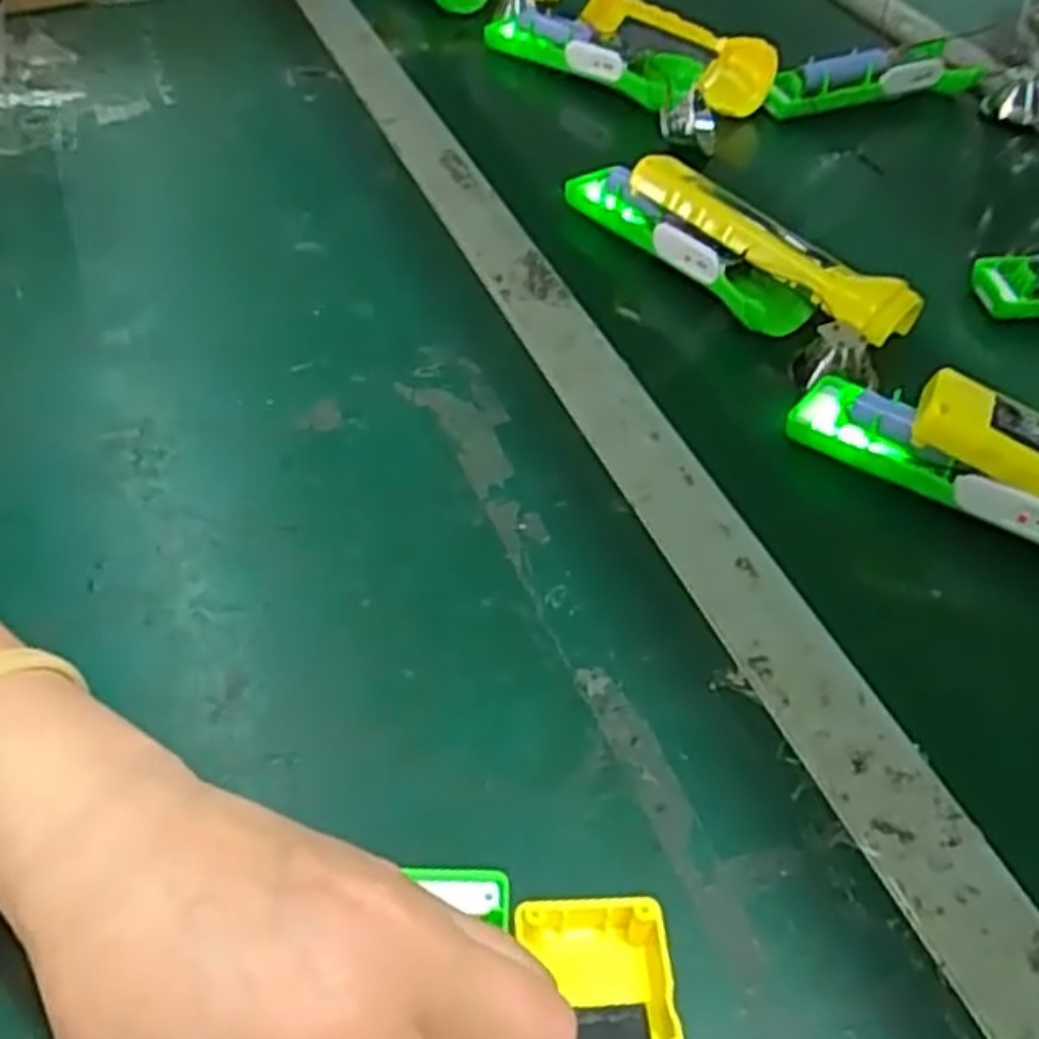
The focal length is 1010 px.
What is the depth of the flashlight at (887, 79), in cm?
71.6
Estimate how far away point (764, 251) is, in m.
0.52
